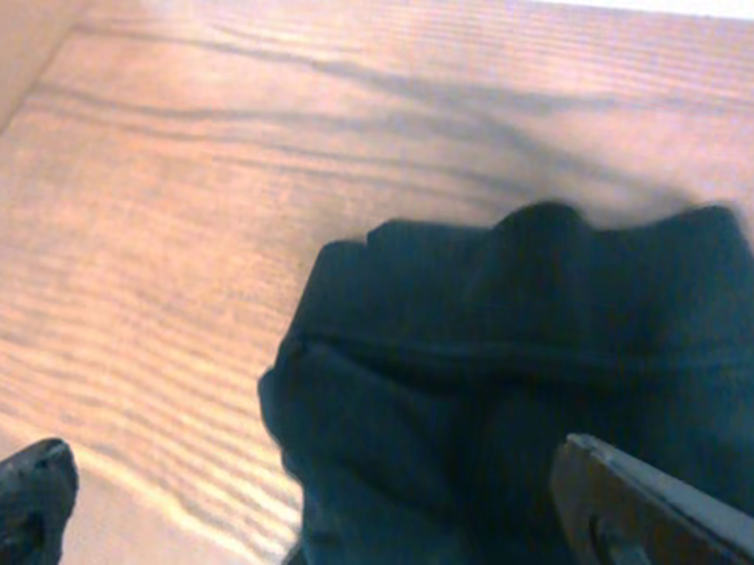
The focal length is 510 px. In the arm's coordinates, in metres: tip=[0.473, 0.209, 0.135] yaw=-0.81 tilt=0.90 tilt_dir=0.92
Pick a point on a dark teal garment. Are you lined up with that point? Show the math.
Dark teal garment: pixel (486, 339)
Going straight down, the gripper lands at: (370, 493)
Error right in the picture: about 0.051 m
Error up in the picture: about 0.061 m
Picture right, in the arm's axes = (cos(yaw), sin(yaw)) = (cos(-0.81), sin(-0.81)) = (0.689, -0.724)
Picture up, in the arm's axes = (-sin(yaw), cos(yaw)) = (0.724, 0.689)
Move = error right * picture right + error up * picture up = 0.051 * (0.689, -0.724) + 0.061 * (0.724, 0.689) = (0.079, 0.005) m
New position = tip + move = (0.473, 0.209) + (0.079, 0.005) = (0.552, 0.214) m
Distance to move = sqrt(0.079^2 + 0.005^2) = 0.079 m
Lined up (within 0.02 m)? 0.079 >= 0.02, so no
